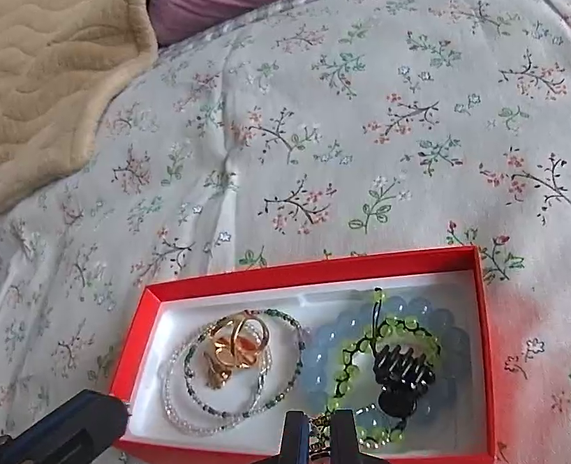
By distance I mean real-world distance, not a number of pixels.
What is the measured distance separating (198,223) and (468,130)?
0.213 meters

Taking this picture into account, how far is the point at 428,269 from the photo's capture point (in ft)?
0.610

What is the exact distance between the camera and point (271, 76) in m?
0.382

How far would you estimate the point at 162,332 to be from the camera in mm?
234

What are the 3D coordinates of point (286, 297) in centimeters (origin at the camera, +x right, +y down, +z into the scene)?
(0.0, 3.3, 21.2)

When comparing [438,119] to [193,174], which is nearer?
[438,119]

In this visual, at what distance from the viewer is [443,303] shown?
0.574 ft

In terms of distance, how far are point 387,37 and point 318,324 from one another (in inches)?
11.09

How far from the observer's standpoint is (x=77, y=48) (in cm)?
56.7

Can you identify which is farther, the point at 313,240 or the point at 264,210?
the point at 264,210

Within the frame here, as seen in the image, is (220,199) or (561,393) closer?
(561,393)

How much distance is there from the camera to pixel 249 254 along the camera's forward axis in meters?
0.298

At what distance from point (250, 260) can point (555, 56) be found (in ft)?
0.971

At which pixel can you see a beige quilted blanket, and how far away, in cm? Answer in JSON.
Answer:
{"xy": [13, 54], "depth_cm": 64.3}

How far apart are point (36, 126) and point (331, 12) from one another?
48.6cm

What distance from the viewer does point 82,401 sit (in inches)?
5.59

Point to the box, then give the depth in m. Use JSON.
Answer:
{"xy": [306, 273], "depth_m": 0.206}

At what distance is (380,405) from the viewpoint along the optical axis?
15.3 cm

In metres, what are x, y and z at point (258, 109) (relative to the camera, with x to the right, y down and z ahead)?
(-0.025, -0.111, 0.376)
